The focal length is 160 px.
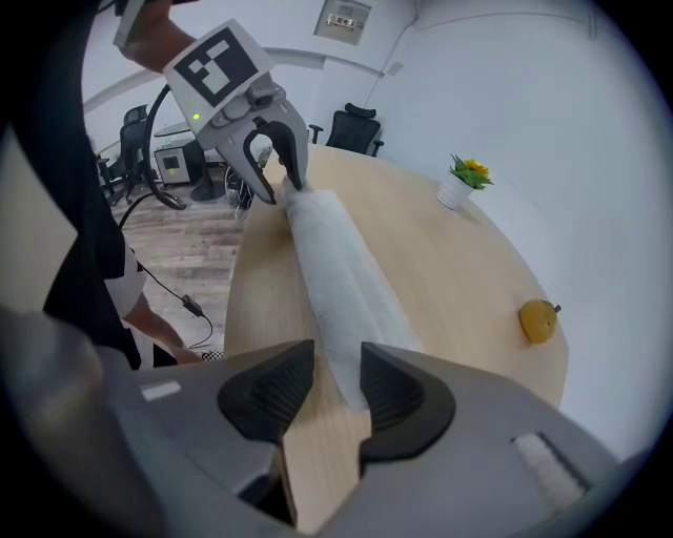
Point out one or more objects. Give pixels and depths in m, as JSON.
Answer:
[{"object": "towel", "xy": [334, 272], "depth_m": 0.170}]

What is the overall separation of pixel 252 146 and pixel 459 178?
2.275 meters

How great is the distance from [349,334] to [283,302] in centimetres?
6.7

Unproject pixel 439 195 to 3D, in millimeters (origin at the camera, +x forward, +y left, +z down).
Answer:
(462, -338, -233)

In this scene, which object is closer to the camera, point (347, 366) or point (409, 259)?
point (347, 366)

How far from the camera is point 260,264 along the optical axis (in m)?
0.157

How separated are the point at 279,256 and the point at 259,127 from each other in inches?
5.98

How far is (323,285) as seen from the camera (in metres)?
0.158

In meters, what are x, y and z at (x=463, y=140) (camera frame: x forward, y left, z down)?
(0.675, -0.765, -0.770)

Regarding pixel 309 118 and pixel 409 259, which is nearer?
pixel 409 259

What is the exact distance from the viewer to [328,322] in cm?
13.7

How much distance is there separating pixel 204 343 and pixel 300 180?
0.980m

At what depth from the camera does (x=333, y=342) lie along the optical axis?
126 mm

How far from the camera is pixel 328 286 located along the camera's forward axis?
0.159m

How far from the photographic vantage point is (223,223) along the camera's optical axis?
1.172m

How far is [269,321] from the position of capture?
0.412ft

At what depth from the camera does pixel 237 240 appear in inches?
43.83

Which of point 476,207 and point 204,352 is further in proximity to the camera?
point 476,207
